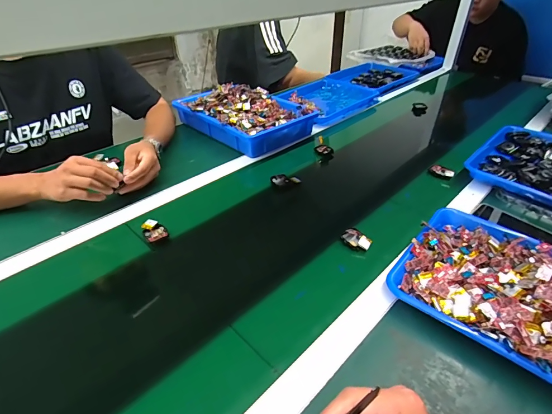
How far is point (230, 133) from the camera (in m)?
0.91
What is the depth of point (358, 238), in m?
0.55
